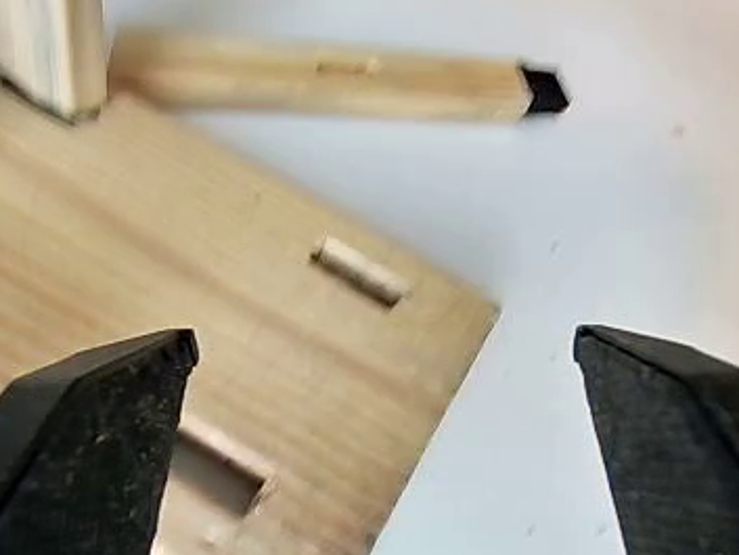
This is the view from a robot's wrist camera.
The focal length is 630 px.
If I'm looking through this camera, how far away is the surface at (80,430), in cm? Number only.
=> 6.7
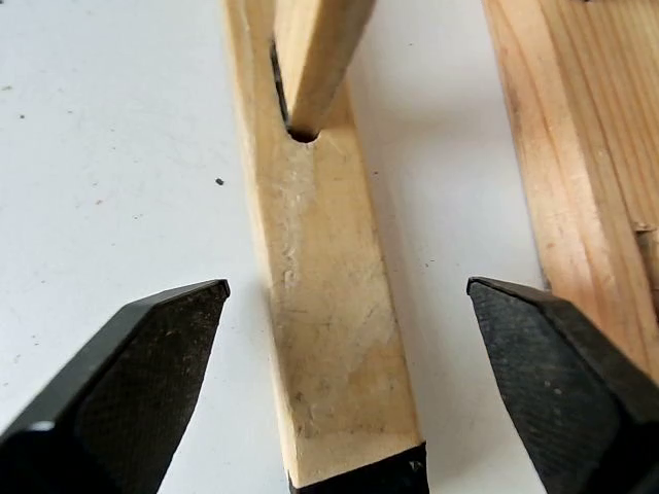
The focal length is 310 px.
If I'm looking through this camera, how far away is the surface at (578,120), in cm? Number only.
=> 12.0
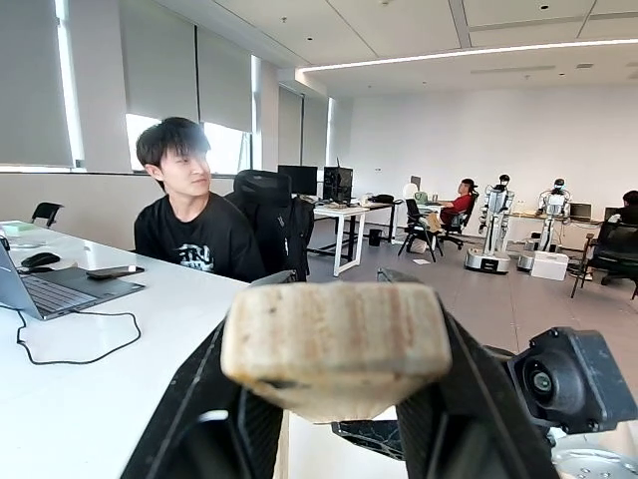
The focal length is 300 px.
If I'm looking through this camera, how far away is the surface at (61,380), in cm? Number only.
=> 46.1
